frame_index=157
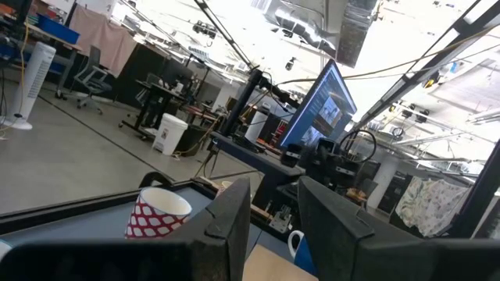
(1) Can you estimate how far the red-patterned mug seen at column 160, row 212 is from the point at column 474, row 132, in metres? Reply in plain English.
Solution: The distance of the point at column 474, row 132 from the red-patterned mug seen at column 160, row 212 is about 5.19 metres.
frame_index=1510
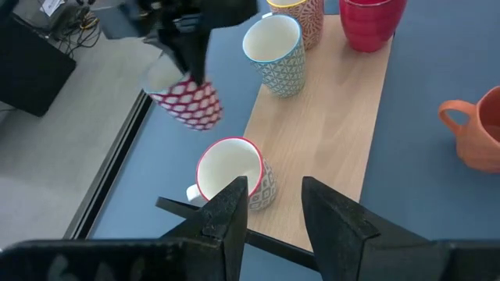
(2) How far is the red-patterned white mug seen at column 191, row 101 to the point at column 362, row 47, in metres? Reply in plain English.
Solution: The 3D distance between the red-patterned white mug seen at column 191, row 101 and the point at column 362, row 47 comes to 0.27 metres.
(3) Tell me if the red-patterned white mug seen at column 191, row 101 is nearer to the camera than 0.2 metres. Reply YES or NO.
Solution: NO
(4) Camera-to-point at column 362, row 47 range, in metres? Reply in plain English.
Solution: From where the picture was taken, the point at column 362, row 47 is about 0.39 metres away.
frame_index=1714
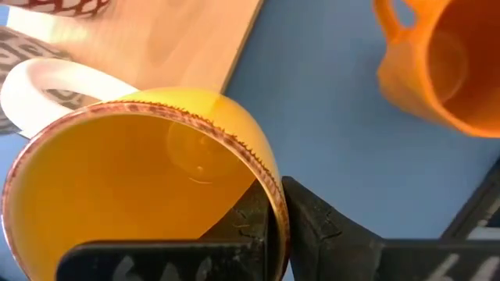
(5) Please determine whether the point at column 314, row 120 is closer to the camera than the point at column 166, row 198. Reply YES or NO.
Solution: NO
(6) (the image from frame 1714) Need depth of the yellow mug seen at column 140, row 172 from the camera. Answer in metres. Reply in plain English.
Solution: The yellow mug seen at column 140, row 172 sits 0.13 metres from the camera.
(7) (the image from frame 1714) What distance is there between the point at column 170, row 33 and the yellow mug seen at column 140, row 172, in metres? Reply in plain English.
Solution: Between the point at column 170, row 33 and the yellow mug seen at column 140, row 172, the distance is 0.12 metres.
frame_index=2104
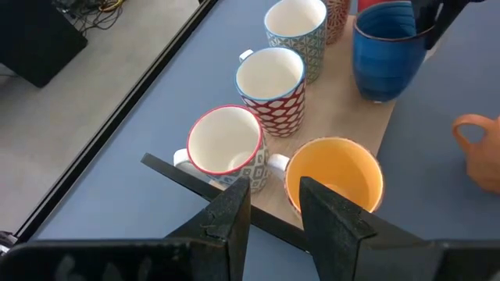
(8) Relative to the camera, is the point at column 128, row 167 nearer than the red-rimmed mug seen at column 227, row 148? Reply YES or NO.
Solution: NO
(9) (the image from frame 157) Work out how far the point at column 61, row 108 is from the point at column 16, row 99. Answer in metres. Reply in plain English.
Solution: The point at column 61, row 108 and the point at column 16, row 99 are 1.20 metres apart.
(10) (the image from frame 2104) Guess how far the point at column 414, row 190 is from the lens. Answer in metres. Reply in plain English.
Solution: The depth of the point at column 414, row 190 is 0.33 metres.
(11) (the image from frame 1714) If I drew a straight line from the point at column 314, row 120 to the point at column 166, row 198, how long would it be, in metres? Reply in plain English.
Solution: Going straight from the point at column 314, row 120 to the point at column 166, row 198 covers 0.15 metres.
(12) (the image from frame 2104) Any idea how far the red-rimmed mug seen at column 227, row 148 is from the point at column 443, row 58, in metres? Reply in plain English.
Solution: The straight-line distance between the red-rimmed mug seen at column 227, row 148 and the point at column 443, row 58 is 0.38 metres.
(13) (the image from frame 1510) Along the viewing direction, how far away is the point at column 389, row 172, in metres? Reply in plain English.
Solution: Along the camera's viewing axis, the point at column 389, row 172 is 0.37 metres out.
